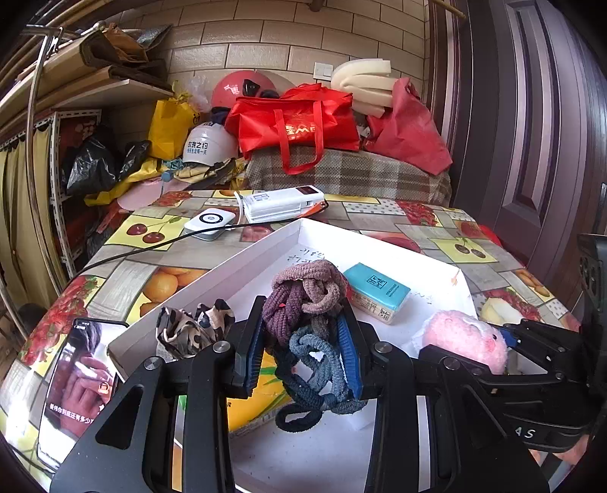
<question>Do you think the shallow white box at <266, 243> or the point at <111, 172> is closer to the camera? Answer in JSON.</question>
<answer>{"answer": "shallow white box at <266, 243>"}</answer>
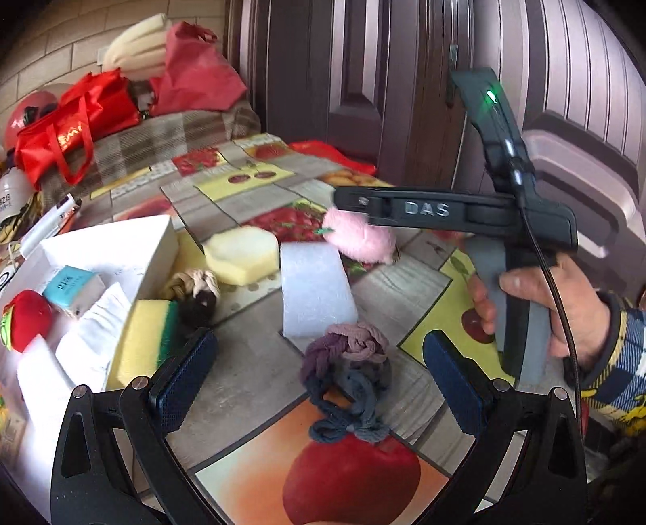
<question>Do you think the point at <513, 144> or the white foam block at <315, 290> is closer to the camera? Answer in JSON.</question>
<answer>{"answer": "point at <513, 144>"}</answer>
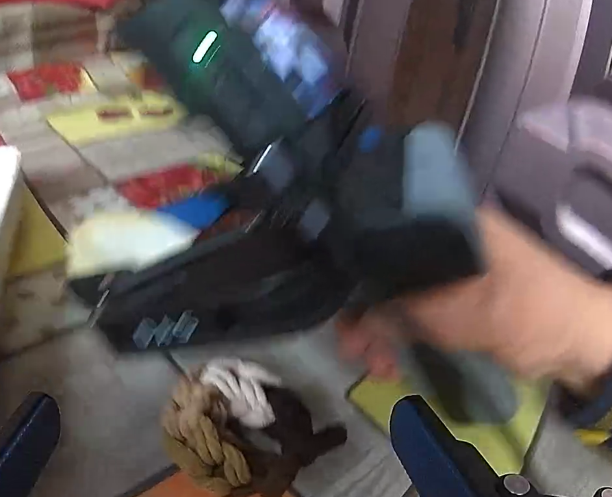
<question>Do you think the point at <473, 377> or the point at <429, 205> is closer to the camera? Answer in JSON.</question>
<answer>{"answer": "point at <429, 205>"}</answer>
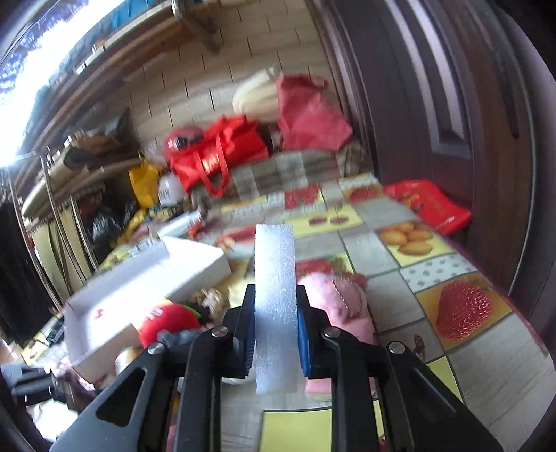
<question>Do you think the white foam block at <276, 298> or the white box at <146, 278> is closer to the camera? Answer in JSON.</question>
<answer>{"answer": "white foam block"}</answer>
